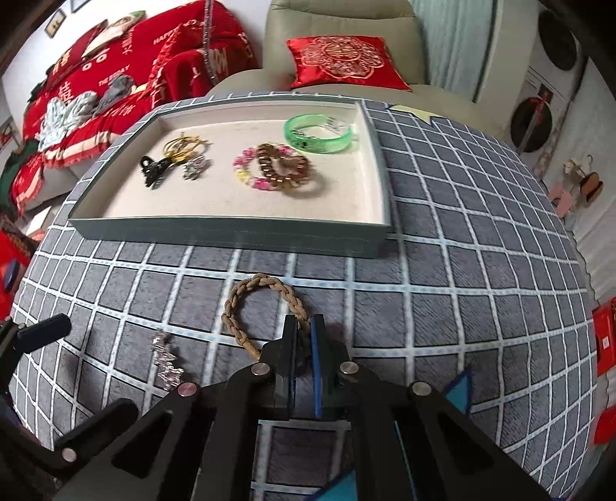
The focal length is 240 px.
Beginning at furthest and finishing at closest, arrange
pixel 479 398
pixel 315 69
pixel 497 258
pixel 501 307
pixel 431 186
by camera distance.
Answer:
pixel 315 69, pixel 431 186, pixel 497 258, pixel 501 307, pixel 479 398

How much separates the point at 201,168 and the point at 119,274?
12.9 cm

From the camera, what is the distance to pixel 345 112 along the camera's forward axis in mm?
249

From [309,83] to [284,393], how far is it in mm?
848

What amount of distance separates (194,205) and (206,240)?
50 millimetres

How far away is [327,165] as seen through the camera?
0.693ft

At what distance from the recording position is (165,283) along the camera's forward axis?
150 mm

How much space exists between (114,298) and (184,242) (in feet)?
0.248

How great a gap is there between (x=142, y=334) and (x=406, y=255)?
196 millimetres

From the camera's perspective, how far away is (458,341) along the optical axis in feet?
0.412

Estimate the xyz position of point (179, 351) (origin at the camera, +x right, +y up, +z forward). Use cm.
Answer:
(-7.5, -5.5, 12.6)

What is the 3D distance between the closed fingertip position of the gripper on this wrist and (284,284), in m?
0.033

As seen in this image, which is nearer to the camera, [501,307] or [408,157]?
[501,307]

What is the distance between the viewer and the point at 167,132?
27.5 cm

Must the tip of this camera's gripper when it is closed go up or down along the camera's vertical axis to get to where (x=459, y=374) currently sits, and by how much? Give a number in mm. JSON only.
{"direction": "down", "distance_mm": 35}

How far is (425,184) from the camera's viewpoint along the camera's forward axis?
203 millimetres

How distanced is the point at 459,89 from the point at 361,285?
1164 millimetres

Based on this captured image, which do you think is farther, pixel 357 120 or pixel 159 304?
pixel 357 120

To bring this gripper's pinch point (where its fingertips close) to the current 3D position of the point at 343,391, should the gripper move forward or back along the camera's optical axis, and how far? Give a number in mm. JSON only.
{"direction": "back", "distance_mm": 56}

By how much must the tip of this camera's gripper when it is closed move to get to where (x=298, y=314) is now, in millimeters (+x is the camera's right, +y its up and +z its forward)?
(-3, 7, 6)

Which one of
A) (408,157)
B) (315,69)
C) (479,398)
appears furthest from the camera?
(315,69)

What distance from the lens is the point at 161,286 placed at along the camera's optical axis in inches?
5.87

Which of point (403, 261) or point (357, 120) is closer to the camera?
point (403, 261)

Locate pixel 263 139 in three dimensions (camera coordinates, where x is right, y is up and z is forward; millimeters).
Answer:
(-43, 139, 238)

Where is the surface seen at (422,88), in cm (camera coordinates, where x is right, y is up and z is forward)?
(46.5, 67.5, 64.0)

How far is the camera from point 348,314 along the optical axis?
5.47 inches

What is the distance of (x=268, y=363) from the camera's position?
85 millimetres
